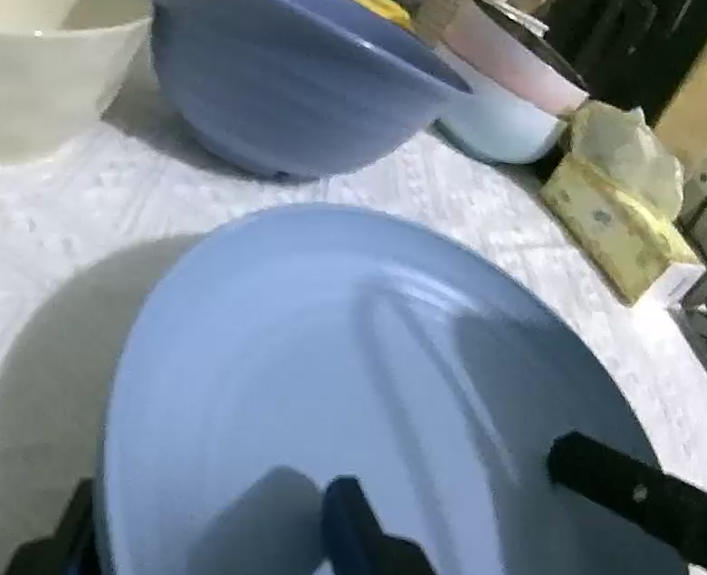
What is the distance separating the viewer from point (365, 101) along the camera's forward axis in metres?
0.203

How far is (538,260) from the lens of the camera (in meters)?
0.340

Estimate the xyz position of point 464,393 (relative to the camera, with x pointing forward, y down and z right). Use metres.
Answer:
(0.187, 0.035, 0.039)

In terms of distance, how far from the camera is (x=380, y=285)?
191 mm

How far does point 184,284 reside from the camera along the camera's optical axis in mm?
124

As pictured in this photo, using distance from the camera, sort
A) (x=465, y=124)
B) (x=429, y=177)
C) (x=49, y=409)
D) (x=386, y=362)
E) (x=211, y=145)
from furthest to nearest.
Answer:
(x=465, y=124) > (x=429, y=177) > (x=211, y=145) > (x=386, y=362) > (x=49, y=409)

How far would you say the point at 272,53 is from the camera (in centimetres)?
18.4

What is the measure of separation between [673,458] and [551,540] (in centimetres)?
15.3

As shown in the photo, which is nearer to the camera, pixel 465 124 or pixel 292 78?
pixel 292 78

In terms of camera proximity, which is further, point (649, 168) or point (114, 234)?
point (649, 168)

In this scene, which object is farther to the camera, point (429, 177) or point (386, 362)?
point (429, 177)

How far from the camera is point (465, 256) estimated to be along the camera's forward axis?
20.5 centimetres

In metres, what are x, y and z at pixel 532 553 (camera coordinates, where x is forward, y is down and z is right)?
(0.159, 0.082, 0.062)

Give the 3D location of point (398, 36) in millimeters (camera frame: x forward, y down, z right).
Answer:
(304, -146, 33)

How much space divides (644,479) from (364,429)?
9.3cm

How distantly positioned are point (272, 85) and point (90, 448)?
14.1 cm

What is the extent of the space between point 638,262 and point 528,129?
4.72 inches

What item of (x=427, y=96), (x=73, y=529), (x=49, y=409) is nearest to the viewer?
(x=73, y=529)

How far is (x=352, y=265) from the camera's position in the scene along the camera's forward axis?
0.184 m

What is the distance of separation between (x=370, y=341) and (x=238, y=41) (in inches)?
4.52

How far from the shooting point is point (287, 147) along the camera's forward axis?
22.4 cm

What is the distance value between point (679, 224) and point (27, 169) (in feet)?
1.560

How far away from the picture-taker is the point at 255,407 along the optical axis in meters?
0.134
